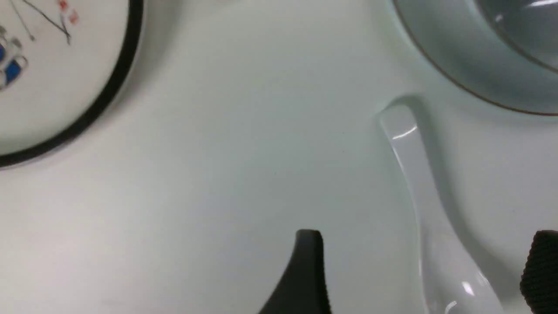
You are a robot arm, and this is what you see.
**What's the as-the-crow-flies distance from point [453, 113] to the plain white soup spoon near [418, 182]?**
That's roughly 4.4 centimetres.

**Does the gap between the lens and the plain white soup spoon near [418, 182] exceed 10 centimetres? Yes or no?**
Yes.

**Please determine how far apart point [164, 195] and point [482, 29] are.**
I'd say 19.3 centimetres.

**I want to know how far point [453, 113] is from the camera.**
Point [453, 113] sits about 22.4 centimetres away.

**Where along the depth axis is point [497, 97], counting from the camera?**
Estimated at 20.9 centimetres.

